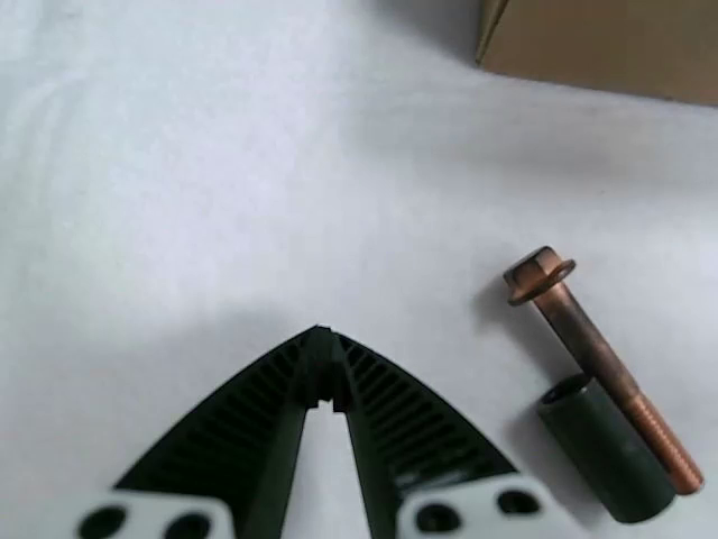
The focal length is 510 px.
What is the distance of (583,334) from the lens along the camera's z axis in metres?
0.144

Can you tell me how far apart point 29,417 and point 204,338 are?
50 mm

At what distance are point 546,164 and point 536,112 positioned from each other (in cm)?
1.9

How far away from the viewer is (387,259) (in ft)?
0.511

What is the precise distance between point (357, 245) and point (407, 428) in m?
0.074

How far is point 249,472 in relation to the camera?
8.2 centimetres

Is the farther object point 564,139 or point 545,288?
point 564,139

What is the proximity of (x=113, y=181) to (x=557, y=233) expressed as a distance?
14.0 cm

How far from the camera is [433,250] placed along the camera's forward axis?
0.157 metres

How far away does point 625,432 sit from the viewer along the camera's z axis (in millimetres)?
133

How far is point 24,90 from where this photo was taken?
6.54 inches

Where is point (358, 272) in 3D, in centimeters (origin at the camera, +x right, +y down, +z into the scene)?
(0.0, 0.1, 15.4)

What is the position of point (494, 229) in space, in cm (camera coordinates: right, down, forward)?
(4.3, -1.2, 16.0)

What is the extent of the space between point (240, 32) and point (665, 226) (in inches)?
6.15

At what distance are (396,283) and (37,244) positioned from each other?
108mm

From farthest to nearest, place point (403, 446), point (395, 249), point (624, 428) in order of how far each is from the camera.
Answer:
point (395, 249)
point (624, 428)
point (403, 446)

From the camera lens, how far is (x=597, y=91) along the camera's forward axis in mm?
174

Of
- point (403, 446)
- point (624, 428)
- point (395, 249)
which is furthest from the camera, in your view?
point (395, 249)

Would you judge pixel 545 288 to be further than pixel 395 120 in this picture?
No

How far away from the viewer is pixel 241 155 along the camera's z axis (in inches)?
6.43

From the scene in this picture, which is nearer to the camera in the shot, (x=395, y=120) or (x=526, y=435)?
(x=526, y=435)

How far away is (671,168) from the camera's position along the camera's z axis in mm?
170

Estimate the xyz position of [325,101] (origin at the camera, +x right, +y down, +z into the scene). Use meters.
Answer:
(-0.011, -0.056, 0.170)
